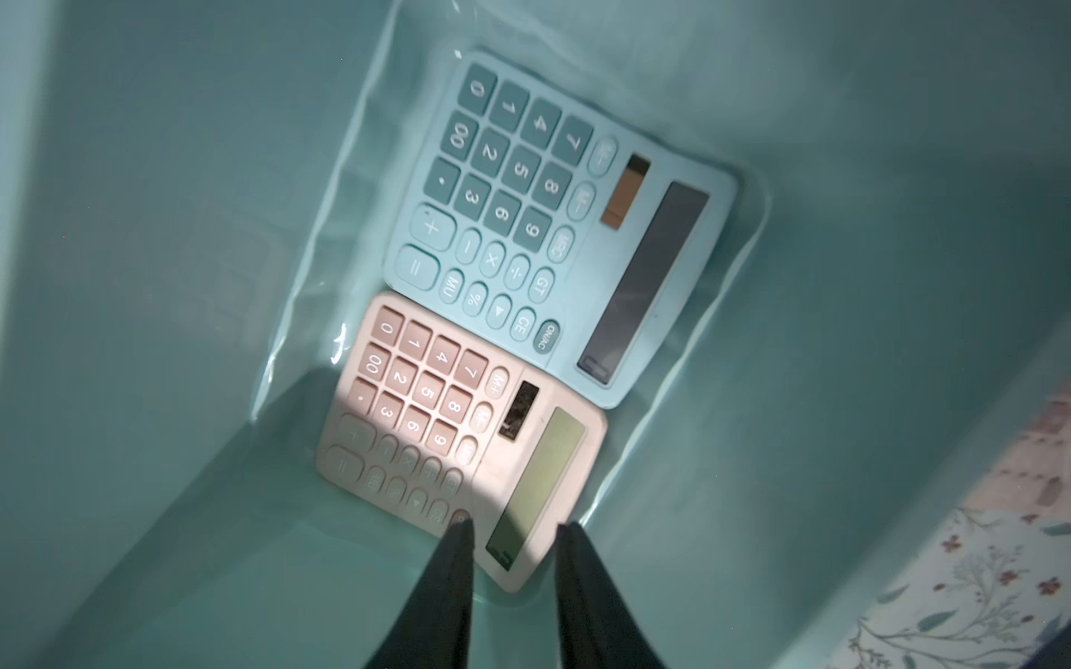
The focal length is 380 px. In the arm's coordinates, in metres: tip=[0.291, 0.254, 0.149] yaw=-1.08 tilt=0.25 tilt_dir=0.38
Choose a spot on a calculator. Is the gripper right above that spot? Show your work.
Calculator: pixel (559, 224)
Spot straight below the gripper: (516, 380)
Gap right in the image ≈ 0.022 m
Gap up in the image ≈ 0.077 m
Image right, in the arm's axes = (cos(yaw), sin(yaw)) = (cos(-1.08), sin(-1.08)) = (0.471, -0.882)
Image up, in the arm's axes = (-sin(yaw), cos(yaw)) = (0.882, 0.471)
Move = gap right · image right + gap up · image up = 0.022 · (0.471, -0.882) + 0.077 · (0.882, 0.471) = (0.078, 0.017) m
Goal = tip + move = (0.291, 0.254) + (0.078, 0.017) = (0.369, 0.271) m
Distance to move = √(0.078² + 0.017²) = 0.080 m
Lined up (within 0.02 m)? 0.080 ≥ 0.02, so no
